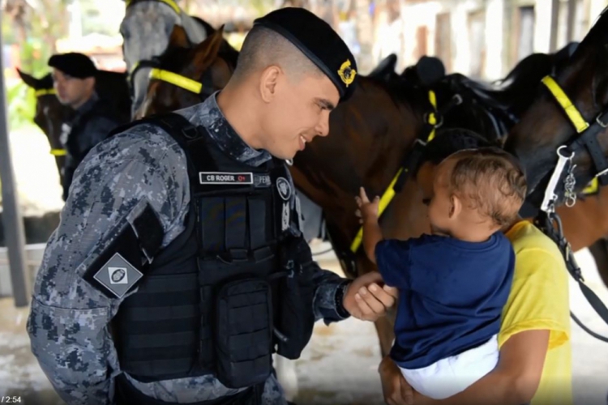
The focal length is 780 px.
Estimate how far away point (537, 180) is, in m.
1.96
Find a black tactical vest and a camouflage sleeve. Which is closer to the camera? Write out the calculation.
Black tactical vest: at (221, 277), depth ≈ 139.4 cm
Camouflage sleeve: at (320, 275), depth ≈ 163.9 cm
Comparison: 139.4 < 163.9
Closer: black tactical vest
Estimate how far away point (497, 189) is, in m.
1.37
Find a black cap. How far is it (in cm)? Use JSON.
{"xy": [315, 44], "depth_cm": 136.5}
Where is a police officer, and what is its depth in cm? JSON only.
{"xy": [84, 109], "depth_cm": 298.5}
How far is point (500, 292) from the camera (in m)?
1.42
